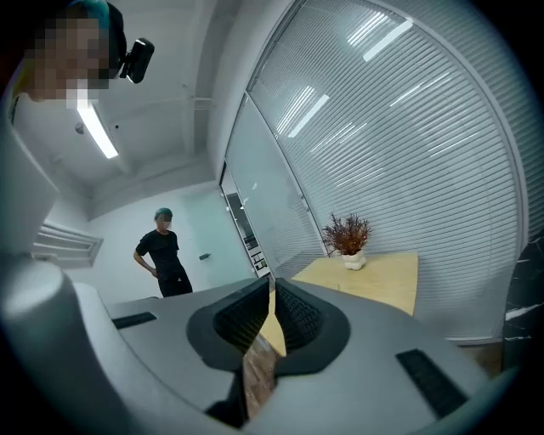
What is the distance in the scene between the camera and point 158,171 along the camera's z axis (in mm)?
2251

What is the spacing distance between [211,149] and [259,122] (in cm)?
189.8

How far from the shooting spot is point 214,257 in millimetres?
2306

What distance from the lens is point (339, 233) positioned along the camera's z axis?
529 millimetres

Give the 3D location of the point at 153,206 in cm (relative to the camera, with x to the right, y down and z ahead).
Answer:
(-238.0, -18.5, 204.8)

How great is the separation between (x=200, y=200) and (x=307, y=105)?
2555 mm

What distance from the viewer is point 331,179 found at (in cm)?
67.2

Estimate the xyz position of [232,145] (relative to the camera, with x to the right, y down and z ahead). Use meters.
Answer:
(-0.522, -0.953, 1.567)

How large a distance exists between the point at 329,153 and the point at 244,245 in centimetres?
239.2

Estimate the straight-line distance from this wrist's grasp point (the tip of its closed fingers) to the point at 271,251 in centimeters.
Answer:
151.3

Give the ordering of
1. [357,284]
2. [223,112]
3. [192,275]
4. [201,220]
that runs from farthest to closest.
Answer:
[201,220] > [192,275] > [223,112] > [357,284]

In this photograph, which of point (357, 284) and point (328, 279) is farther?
point (328, 279)

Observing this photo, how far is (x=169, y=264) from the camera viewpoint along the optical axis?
45.10 inches

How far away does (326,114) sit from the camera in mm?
544

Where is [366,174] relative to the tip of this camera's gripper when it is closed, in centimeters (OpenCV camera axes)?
(46.1, -25.0, 40.3)

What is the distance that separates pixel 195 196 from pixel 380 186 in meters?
2.90

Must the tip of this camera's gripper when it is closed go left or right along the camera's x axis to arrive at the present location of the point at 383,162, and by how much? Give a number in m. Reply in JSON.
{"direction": "right", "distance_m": 0.499}

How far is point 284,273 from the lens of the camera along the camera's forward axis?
1487 millimetres

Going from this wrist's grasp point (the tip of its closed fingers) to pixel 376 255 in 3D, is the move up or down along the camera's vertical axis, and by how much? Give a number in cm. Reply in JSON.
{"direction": "down", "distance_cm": 15.3}

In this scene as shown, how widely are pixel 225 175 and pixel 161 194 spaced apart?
1.44 meters

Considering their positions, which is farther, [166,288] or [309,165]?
[166,288]

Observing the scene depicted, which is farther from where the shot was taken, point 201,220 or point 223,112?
point 201,220

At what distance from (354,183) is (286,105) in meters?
0.68

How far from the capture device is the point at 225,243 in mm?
2475

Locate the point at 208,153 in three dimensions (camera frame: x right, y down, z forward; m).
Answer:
(-1.457, -1.466, 2.644)

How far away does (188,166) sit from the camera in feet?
8.42

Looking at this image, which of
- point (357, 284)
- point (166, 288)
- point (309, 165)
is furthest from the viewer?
point (166, 288)
